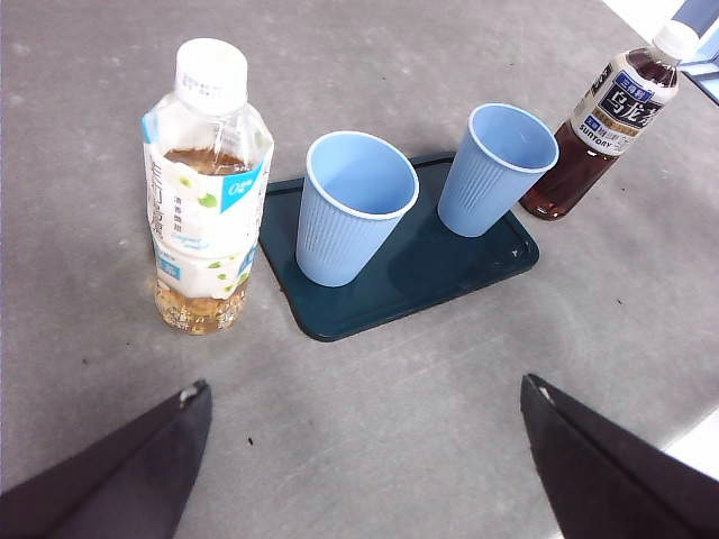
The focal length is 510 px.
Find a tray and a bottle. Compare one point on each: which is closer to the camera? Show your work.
Tray: at (425, 266), depth ≈ 47.1 cm
Bottle: at (633, 89), depth ≈ 42.7 cm
Depths: 42.7 < 47.1
Answer: bottle
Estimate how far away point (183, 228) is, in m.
0.277
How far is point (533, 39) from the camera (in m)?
0.796
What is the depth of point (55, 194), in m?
0.404
